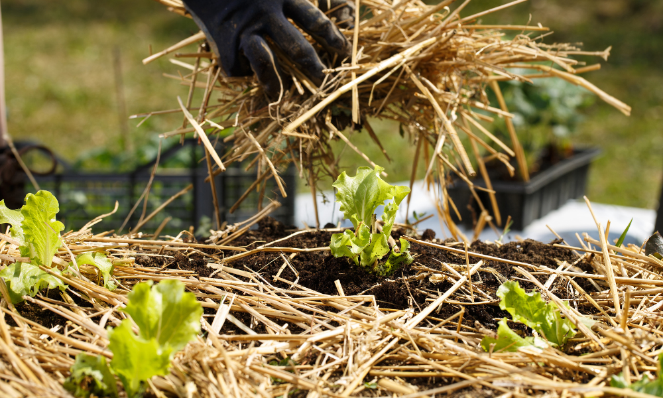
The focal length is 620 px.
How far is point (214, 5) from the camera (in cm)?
71.0
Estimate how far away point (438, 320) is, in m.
0.55
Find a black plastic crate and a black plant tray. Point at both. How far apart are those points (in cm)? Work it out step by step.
Black plastic crate: at (165, 185), depth ≈ 125.0 cm
Black plant tray: at (528, 193), depth ≈ 125.1 cm
Difference across the image ≈ 73.5 cm
Depth difference = 125.1 − 125.0 = 0.1 cm
Total distance = √(difference across the image² + depth difference²) = √(73.5² + 0.1²) = 73.5 cm
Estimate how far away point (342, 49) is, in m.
0.70
